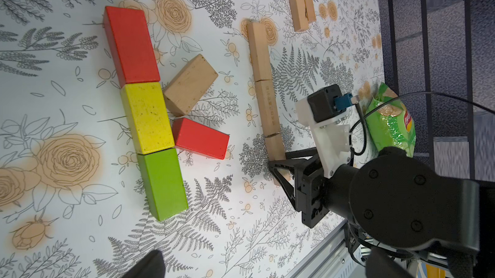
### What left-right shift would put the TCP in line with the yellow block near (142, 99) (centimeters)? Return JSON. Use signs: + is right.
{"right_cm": -10.7}

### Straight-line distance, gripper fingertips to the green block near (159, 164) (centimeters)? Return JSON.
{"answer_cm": 14.1}

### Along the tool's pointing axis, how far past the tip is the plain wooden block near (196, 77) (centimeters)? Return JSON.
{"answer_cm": 16.2}

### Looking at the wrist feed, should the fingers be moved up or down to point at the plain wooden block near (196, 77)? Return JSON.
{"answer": "up"}

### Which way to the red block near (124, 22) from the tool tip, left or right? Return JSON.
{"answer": "left"}

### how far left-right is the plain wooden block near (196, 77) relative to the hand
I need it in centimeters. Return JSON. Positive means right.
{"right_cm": -6.9}

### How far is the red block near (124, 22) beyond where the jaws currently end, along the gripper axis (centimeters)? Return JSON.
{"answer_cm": 14.0}

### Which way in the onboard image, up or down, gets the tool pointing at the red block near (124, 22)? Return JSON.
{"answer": "up"}

